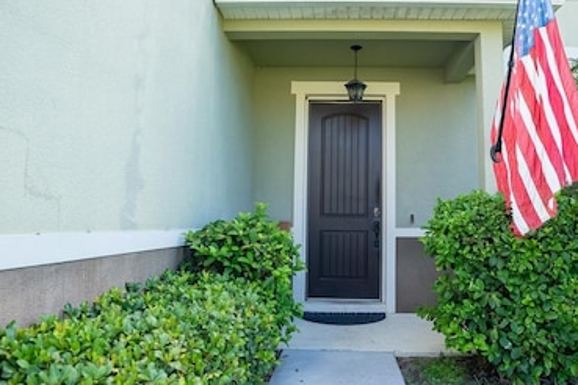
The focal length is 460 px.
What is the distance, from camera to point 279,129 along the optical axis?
19.0 ft

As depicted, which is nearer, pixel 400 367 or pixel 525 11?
pixel 525 11

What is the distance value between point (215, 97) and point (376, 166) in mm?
2264

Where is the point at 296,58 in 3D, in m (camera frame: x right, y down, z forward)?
(0.11, -1.60, 5.47)

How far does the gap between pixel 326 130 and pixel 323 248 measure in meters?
1.47

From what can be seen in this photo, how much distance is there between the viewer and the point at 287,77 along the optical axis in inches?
227

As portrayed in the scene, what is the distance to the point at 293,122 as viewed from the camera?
5.75 m

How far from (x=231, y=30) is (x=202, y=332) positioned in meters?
3.24

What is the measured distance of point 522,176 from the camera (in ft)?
9.66

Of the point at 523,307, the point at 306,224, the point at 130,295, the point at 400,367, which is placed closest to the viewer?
the point at 130,295

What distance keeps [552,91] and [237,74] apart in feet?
10.7

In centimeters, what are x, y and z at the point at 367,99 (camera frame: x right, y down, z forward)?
(99, -117, 564)

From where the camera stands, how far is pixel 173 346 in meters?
1.92

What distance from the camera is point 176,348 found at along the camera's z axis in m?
1.89

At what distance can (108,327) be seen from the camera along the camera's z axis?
1997 millimetres

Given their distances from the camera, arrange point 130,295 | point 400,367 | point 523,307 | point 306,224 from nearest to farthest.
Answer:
1. point 130,295
2. point 523,307
3. point 400,367
4. point 306,224

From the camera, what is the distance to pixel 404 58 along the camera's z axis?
5.23 metres

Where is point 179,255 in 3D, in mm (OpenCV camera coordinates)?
(-812, 475, 3593)

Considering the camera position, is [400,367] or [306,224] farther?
[306,224]

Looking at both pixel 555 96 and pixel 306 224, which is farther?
pixel 306 224

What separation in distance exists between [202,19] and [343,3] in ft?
4.08

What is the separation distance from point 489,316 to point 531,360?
15.5 inches

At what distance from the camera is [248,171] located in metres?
5.53
